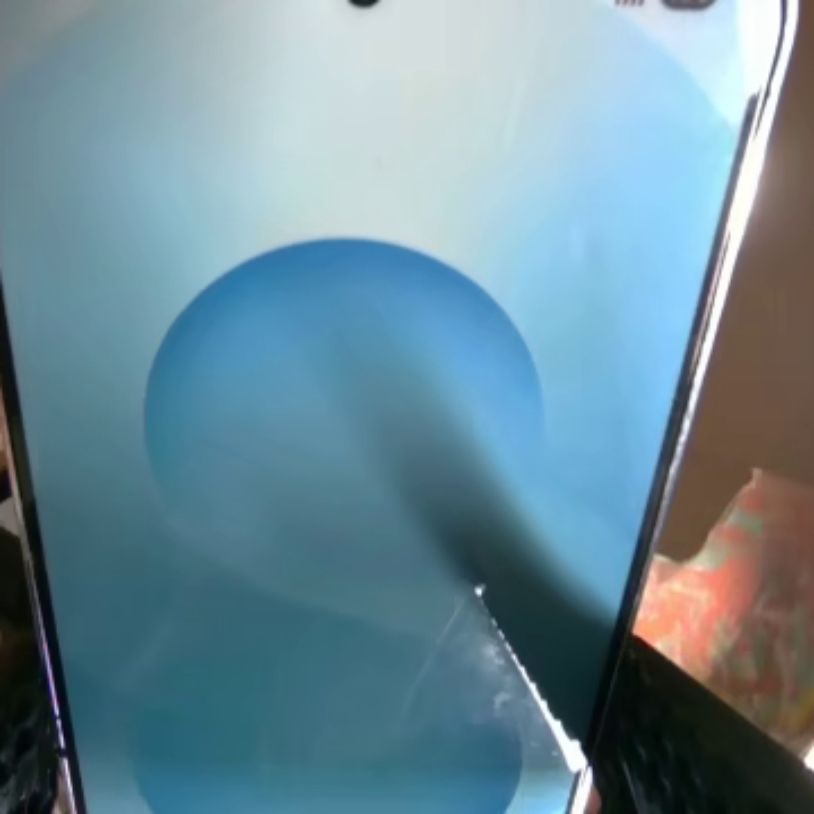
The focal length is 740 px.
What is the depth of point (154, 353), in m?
0.067
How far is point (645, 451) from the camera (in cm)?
7.1
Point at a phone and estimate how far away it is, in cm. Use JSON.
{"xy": [360, 215], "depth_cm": 6.3}
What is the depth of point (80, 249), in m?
0.064
